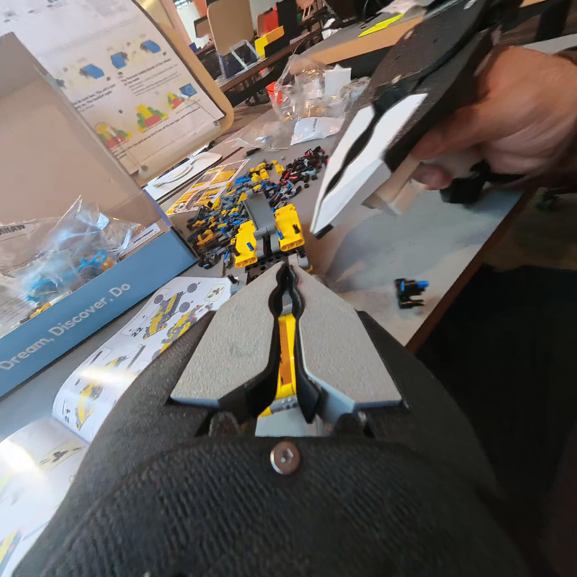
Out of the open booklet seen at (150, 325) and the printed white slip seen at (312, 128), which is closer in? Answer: The open booklet
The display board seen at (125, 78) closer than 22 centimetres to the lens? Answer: No
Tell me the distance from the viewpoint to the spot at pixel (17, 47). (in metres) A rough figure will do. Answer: 0.36 metres
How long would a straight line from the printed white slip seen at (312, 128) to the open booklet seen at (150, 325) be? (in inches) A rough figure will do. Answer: 18 inches
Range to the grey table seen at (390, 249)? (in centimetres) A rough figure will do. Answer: 22 centimetres
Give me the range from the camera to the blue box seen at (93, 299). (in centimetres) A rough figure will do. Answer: 28 centimetres
